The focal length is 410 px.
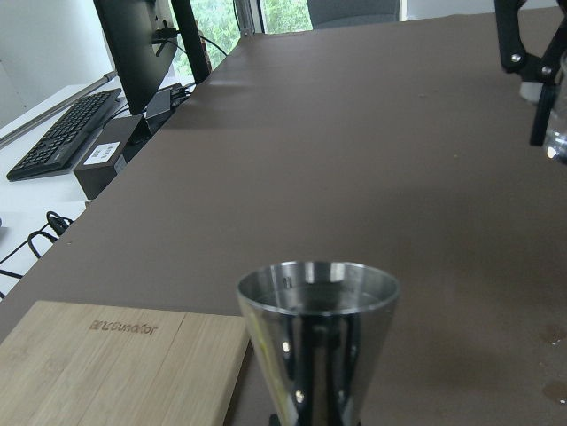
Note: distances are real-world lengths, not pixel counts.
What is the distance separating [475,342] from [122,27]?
2.385 feet

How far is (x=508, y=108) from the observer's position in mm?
645

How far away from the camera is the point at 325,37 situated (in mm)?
1096

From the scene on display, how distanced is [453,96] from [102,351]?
65.4 centimetres

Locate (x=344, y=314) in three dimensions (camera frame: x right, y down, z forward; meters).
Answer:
(0.014, 0.023, 0.096)

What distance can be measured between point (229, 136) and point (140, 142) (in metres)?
0.285

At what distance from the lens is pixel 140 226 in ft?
1.772

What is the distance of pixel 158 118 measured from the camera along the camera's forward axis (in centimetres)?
97.0

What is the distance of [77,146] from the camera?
978 mm

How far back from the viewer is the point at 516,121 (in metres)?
0.609

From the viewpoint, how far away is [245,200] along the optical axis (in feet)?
1.812

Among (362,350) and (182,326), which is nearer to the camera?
(362,350)

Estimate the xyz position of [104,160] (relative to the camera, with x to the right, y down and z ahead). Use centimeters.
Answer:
(-34.4, -10.6, 79.1)

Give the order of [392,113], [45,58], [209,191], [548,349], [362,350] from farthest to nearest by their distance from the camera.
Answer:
[45,58], [392,113], [209,191], [548,349], [362,350]

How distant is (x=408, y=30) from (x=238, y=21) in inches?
18.42

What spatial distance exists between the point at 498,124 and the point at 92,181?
0.707 m

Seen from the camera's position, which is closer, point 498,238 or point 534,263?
point 534,263

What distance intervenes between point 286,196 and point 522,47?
0.347 metres

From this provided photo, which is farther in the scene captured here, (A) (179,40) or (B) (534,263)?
(A) (179,40)

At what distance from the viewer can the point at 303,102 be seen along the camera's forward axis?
30.69 inches

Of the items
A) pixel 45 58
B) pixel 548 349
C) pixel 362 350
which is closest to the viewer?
pixel 362 350

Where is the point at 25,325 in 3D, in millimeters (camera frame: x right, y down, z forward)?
(-257, 109, 407)

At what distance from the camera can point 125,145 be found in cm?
83.3
